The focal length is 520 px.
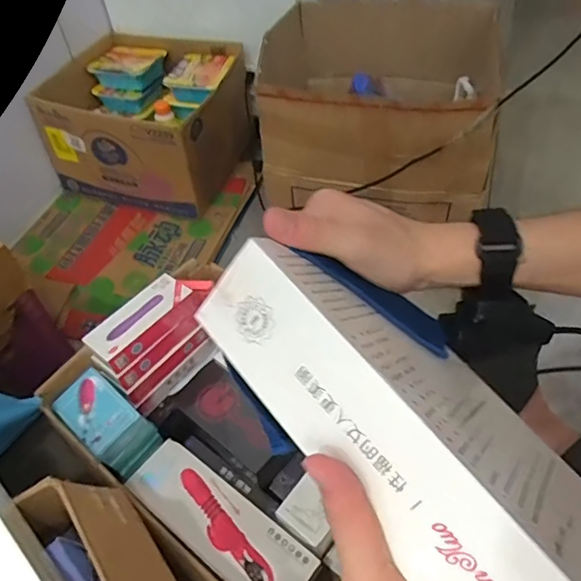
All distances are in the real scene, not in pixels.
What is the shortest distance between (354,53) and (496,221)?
3.662 ft

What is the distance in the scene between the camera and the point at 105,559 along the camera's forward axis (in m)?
0.522

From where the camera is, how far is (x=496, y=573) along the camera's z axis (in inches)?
8.82

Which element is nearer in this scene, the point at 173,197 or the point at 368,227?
the point at 368,227

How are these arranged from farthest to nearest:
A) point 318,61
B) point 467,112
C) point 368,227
1. point 318,61
2. point 467,112
3. point 368,227

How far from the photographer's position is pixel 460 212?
99.4cm

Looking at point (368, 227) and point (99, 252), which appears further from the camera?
point (99, 252)

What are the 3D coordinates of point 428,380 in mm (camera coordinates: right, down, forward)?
(73, 48, 276)

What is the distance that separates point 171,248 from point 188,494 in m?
0.629

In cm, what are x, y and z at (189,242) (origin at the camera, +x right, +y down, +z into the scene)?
(-26.0, -12.5, 134.5)

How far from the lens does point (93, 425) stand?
789 millimetres

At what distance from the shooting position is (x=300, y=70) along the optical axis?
1.149 m

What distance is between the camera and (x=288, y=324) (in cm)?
27.3

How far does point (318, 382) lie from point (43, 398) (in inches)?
26.81

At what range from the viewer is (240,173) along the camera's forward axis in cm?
142.2

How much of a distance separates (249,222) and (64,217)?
0.483 metres

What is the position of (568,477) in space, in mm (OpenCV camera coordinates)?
(157, 106, 294)

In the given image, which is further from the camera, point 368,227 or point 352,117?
point 352,117

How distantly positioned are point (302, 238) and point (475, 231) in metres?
0.121

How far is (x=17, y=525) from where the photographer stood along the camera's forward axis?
526 millimetres

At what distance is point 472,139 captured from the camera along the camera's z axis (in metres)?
0.903

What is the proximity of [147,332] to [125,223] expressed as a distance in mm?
563

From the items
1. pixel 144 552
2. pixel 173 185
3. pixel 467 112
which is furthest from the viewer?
pixel 173 185
